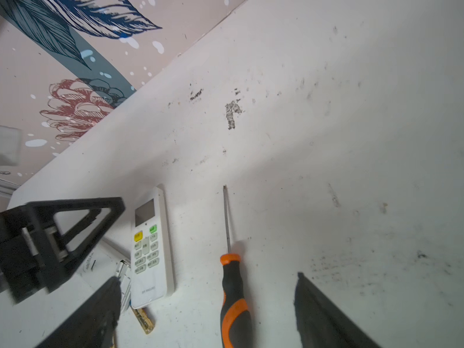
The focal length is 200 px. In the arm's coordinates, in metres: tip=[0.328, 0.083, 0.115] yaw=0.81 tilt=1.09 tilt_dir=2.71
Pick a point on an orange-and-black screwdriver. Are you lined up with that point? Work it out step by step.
Orange-and-black screwdriver: at (232, 293)
Where the gripper would land, going straight down: (268, 290)
Offset right in the picture ~ -0.025 m
Offset up in the picture ~ -0.001 m
Picture right, in the arm's axes = (cos(yaw), sin(yaw)) = (cos(0.81), sin(0.81)) = (0.689, 0.724)
Picture up, in the arm's axes = (-sin(yaw), cos(yaw)) = (-0.724, 0.689)
Move = offset right * picture right + offset up * picture up = -0.025 * (0.689, 0.724) + (-0.001) * (-0.724, 0.689) = (-0.017, -0.019) m
Goal = tip + move = (0.328, 0.083) + (-0.017, -0.019) = (0.311, 0.064) m
Length of the move = sqrt((-0.017)**2 + (-0.019)**2) = 0.025 m
Lined up (within 0.02 m)? 0.025 >= 0.02, so no
